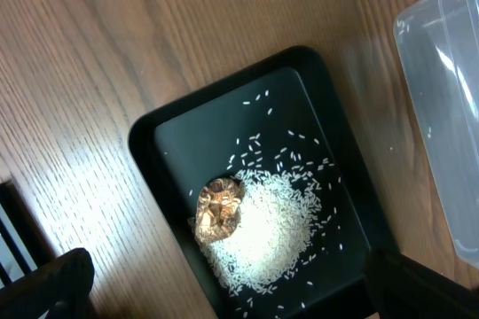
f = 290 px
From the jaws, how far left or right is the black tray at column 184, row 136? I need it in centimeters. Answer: Probably 4.3 centimeters left.
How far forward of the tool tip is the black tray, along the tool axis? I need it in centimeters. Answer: Estimated 19.5 centimeters.
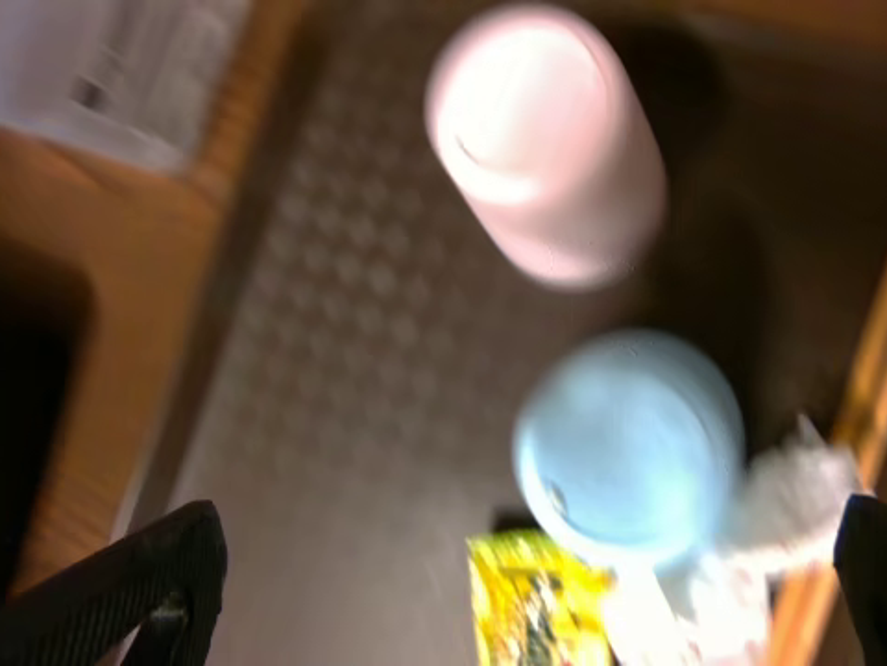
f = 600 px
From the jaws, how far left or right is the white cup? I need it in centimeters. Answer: Probably 0.3 centimeters right.
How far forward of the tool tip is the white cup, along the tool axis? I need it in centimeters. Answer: Estimated 9.9 centimeters.
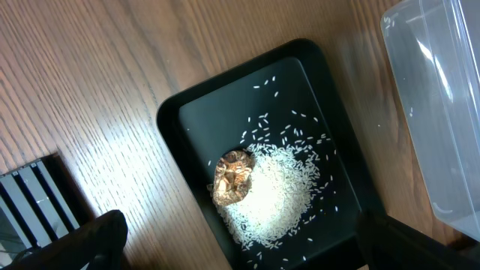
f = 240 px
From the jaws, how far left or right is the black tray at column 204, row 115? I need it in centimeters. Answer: Probably 4.3 centimeters left.
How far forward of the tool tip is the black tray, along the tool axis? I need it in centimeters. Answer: Estimated 19.5 centimeters.
